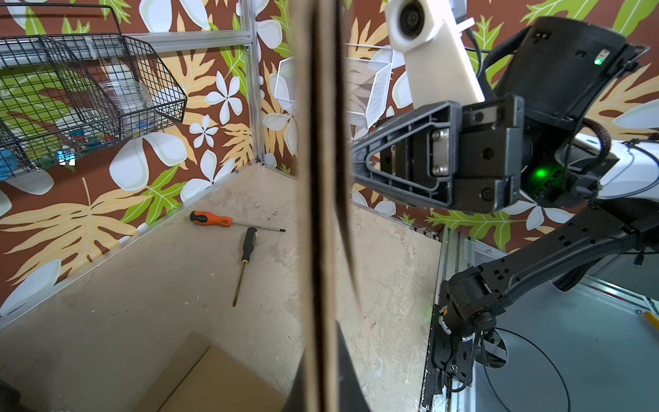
Input: Tell me the distance from the viewpoint to the spot at 463,330. [cm] A rough figure will do. Just the number.
Output: 44
Input: How far away from the viewer does the spot at 590,313 sit? [cm] A rough figure will do. Just the number.
Output: 56
Input: nearer the camera? the spot at 541,300 or the spot at 467,231
Output: spot at 541,300
Input: Who's farther from the camera here, the spot at 399,125 or the spot at 544,373?
Output: spot at 544,373
Input: Guess how far the spot at 186,145 is from the lens. [cm] A rough figure will do. Just the number.
Output: 66
Input: How far is it from the spot at 544,373 over to the spot at 467,231? [cm] A rough figure will do. Just the number.
Output: 34
